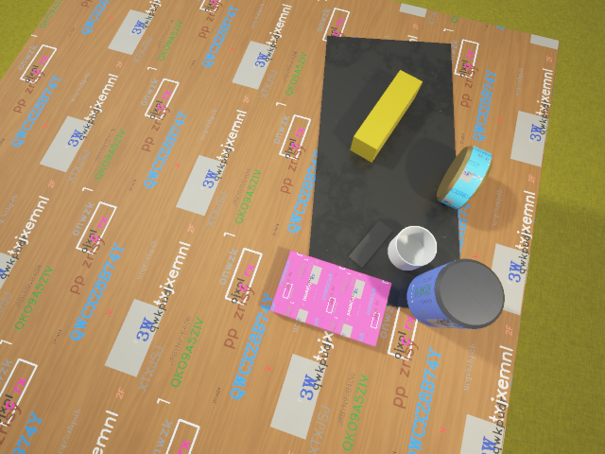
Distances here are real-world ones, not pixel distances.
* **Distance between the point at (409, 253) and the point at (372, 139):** 17.2 cm
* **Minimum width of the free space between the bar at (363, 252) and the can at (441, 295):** 6.3 cm
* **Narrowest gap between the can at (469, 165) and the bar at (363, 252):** 7.6 cm
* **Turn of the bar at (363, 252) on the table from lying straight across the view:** 49°
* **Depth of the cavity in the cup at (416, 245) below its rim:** 4.3 cm
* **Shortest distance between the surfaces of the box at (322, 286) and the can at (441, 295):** 2.6 cm
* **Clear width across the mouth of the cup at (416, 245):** 5.1 cm
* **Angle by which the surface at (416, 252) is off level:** 0°
